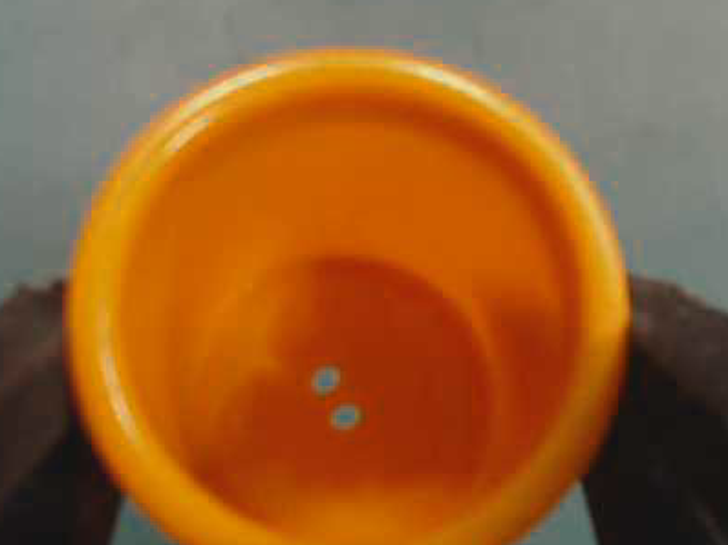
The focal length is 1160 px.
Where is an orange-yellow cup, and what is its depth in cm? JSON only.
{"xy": [346, 322], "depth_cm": 15.6}
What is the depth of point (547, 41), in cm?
23.9
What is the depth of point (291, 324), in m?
0.155
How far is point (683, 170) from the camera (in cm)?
22.6
